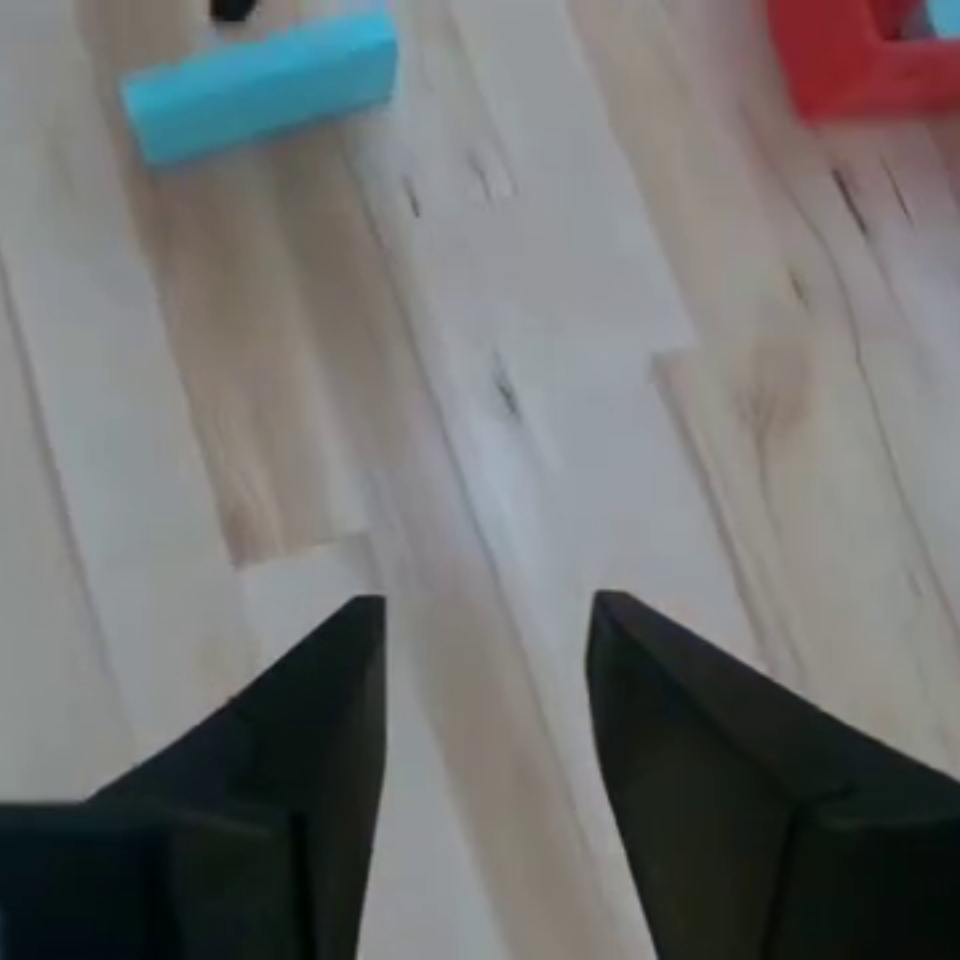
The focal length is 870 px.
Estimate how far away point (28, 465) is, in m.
0.262
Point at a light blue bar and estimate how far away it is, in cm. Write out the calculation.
Pixel: (238, 94)
Endpoints: (132, 125), (398, 47)
Span in pixels = √((398 - 132)² + (125 - 47)²) = 277 px
Actual span ≈ 8.8 cm
Depth = focal length · actual span / span in pixels = 870 · 8.8 / 277 = 27.6 cm
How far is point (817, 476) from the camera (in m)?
0.292
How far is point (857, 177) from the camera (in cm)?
31.9
